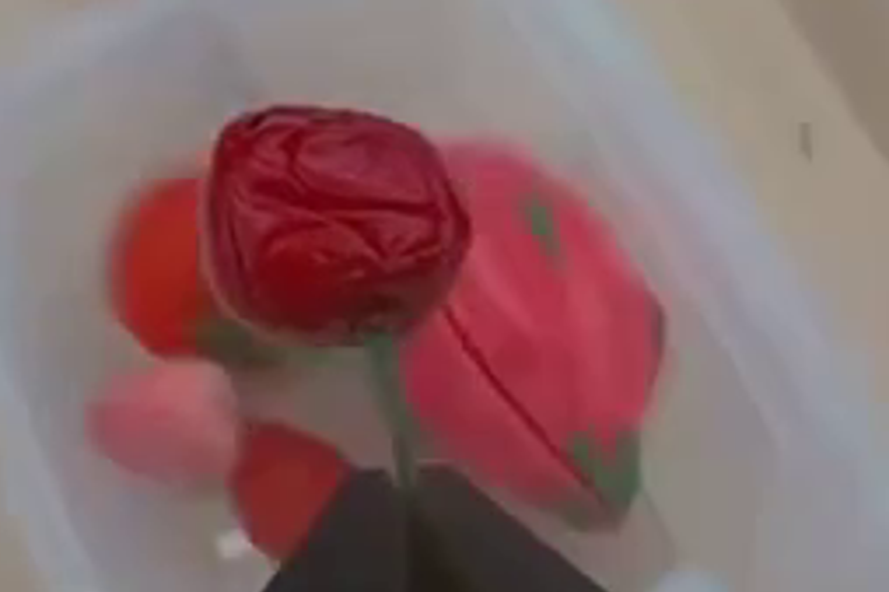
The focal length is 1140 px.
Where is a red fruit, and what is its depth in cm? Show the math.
Location: (288, 474)
Edge pixels: (244, 527), (308, 435)
Size in pixels = sqrt((308 - 244)**2 + (527 - 435)**2) = 112 px
Actual size ~ 2.0 cm
Distance = focal length * actual size / size in pixels = 1140 * 2.0 / 112 = 20.4 cm
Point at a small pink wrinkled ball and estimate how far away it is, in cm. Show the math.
Location: (162, 411)
Edge pixels: (164, 362), (164, 481)
Size in pixels = 481 - 362 = 119 px
Actual size ~ 2.2 cm
Distance = focal length * actual size / size in pixels = 1140 * 2.2 / 119 = 21.1 cm
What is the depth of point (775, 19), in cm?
24.2
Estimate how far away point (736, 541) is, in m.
0.213
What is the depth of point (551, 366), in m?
0.180
